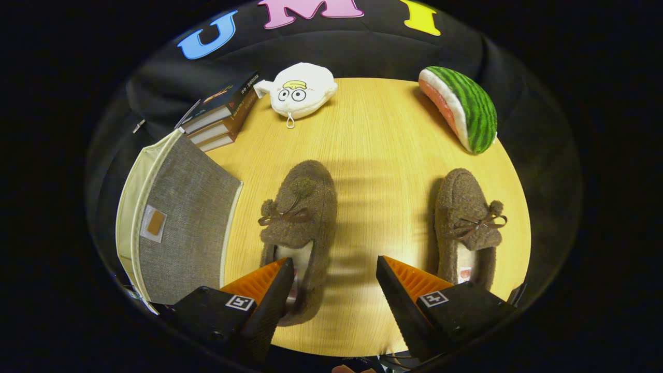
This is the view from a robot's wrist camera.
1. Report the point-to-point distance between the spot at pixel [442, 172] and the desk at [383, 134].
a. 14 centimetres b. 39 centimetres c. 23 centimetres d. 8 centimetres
a
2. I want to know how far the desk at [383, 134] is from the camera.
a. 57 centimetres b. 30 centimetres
b
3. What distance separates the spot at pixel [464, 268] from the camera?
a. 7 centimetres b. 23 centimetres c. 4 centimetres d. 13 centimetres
d
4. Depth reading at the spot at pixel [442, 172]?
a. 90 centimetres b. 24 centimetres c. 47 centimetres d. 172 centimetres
b
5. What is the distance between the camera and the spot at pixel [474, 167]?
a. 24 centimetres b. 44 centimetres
a
